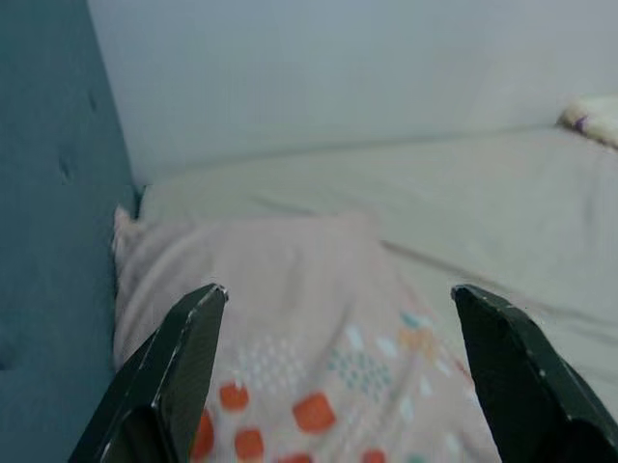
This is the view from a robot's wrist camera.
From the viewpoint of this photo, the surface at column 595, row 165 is 97.8 cm away.
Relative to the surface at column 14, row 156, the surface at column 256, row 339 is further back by 8.5 cm.
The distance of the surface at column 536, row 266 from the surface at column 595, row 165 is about 51.8 cm.
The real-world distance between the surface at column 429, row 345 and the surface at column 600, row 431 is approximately 36.0 cm.
